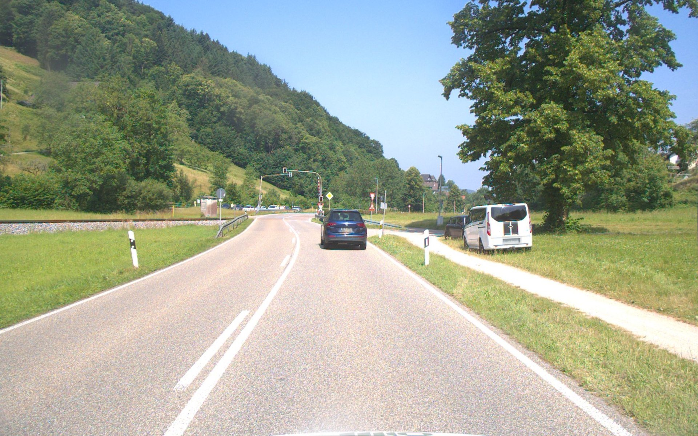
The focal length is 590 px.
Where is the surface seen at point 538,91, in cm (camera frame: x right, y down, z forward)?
(1148, -735, 3661)

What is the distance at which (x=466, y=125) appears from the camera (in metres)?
37.3

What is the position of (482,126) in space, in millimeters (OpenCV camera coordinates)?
(7827, -5107, 35881)

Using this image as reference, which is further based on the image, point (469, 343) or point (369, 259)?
point (369, 259)

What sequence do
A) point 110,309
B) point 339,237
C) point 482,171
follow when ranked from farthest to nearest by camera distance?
point 482,171 → point 339,237 → point 110,309

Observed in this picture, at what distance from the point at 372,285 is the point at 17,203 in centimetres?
6887

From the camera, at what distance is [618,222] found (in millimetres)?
46401

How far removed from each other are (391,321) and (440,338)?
1.20 meters

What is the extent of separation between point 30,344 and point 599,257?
1589cm

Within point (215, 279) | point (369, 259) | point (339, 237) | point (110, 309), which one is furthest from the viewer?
point (339, 237)

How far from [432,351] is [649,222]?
4461 centimetres

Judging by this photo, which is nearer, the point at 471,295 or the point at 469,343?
the point at 469,343

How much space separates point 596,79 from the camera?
30225mm

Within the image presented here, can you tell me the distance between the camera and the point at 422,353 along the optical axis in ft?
21.5

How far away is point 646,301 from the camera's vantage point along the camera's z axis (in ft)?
34.9

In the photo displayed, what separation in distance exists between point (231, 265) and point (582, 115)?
2899cm

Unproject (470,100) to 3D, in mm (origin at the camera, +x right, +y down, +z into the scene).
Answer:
(7517, -7095, 38156)

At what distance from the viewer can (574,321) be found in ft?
27.8

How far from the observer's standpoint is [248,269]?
16413mm

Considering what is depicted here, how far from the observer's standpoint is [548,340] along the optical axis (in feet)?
23.0

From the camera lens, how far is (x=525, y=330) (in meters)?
7.80

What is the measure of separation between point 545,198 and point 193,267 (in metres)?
28.6

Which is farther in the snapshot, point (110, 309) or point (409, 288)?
point (409, 288)
